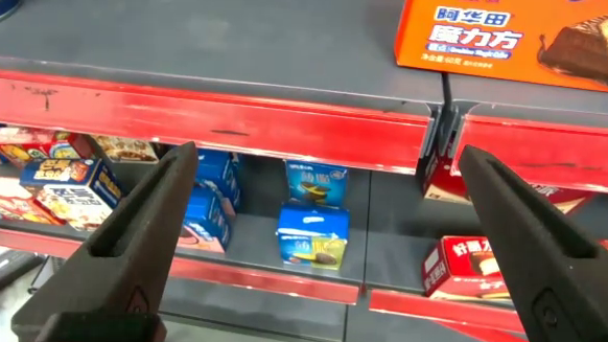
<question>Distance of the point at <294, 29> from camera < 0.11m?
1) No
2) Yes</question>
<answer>1</answer>
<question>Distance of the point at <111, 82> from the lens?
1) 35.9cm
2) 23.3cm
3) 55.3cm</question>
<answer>2</answer>
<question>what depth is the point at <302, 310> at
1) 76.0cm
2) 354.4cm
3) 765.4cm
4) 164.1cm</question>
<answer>1</answer>
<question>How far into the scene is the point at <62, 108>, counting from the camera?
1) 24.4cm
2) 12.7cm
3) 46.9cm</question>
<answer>1</answer>
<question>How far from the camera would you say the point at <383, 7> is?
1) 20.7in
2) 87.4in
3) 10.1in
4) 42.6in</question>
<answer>3</answer>
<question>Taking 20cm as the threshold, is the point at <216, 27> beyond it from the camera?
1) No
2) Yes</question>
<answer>2</answer>
